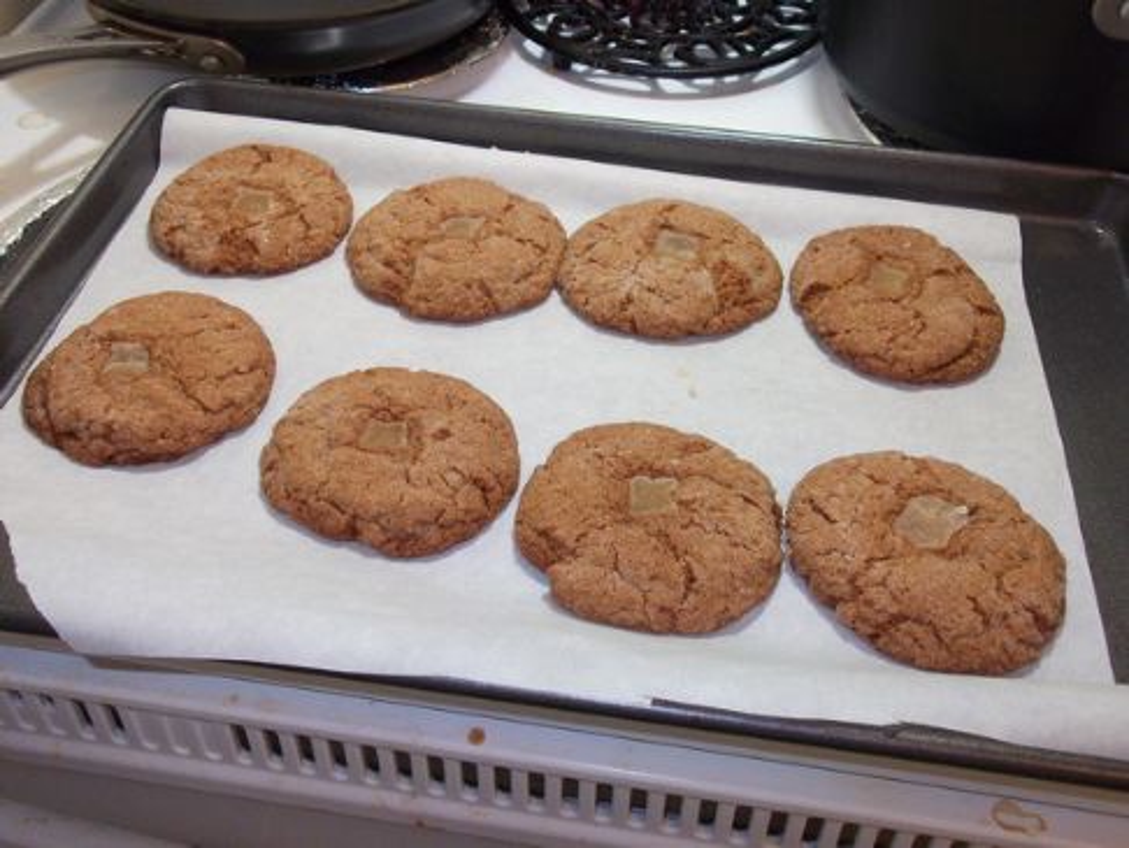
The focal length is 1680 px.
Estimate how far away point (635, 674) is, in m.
0.456
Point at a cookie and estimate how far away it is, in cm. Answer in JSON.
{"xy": [928, 561], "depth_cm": 50.1}
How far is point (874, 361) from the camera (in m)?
0.561
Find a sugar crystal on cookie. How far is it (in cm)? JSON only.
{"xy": [930, 521], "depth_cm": 51.5}
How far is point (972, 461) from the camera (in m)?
0.542
